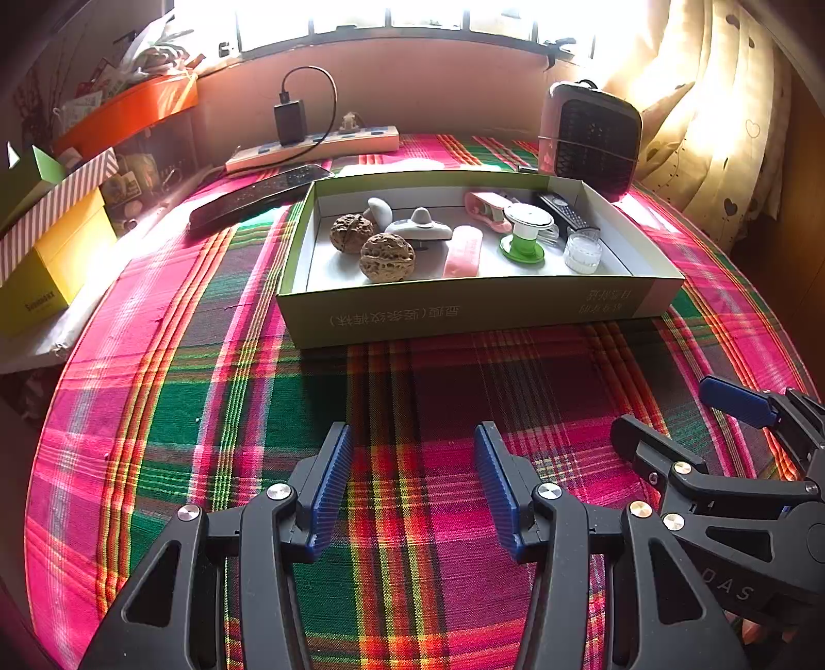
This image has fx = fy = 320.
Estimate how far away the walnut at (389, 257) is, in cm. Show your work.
Actual size ~ 3.0 cm
Endpoints: (360, 257), (414, 257)
Size in the image = 414 - 360 = 54 px
Distance from the camera = focal length * actual size / size in the image = 320 * 3.0 / 54 = 17.8 cm
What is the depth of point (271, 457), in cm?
12.0
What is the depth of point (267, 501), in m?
0.071
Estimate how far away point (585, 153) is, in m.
0.251
